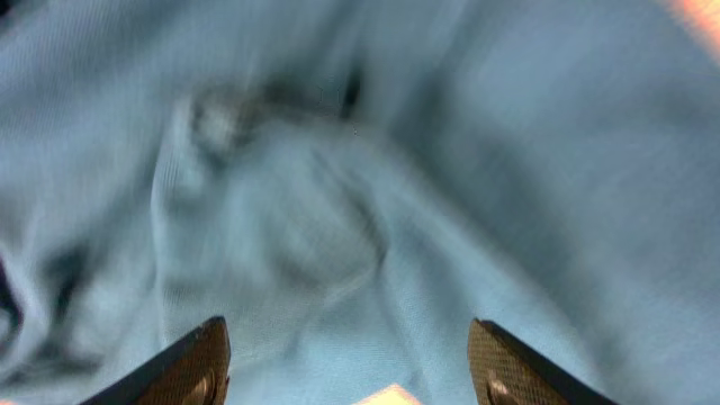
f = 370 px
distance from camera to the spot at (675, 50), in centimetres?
Looks like 11.0 centimetres.
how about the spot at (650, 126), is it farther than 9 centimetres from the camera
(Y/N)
Y
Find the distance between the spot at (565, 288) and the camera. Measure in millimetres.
Close to 148 millimetres.
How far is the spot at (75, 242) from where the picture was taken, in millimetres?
Close to 209 millimetres.
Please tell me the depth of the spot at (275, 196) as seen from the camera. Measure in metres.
Estimated at 0.165 metres.
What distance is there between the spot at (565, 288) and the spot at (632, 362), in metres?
approx 0.047 metres
